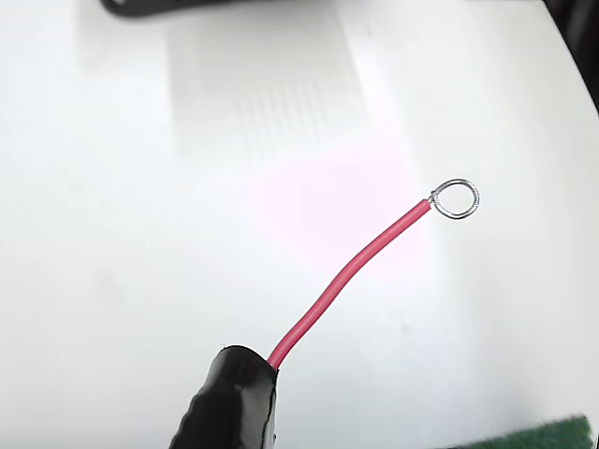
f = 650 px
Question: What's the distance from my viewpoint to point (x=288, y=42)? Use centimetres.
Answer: 29 cm

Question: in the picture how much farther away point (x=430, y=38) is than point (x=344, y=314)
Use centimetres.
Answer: 6 cm

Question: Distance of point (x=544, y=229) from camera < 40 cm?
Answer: Yes

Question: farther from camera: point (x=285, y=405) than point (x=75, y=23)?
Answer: No

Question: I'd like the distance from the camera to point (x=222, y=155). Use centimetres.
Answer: 27 cm

